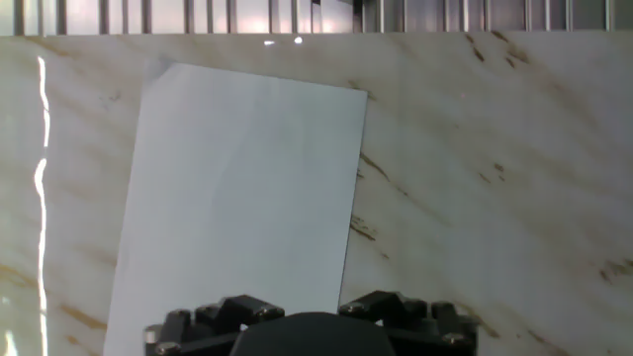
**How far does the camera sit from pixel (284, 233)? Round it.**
About 17 inches

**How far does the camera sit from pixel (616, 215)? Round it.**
About 17 inches

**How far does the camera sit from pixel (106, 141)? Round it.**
About 17 inches

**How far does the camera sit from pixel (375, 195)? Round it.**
About 17 inches

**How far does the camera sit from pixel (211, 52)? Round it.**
About 17 inches

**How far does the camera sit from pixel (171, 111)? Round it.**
About 17 inches

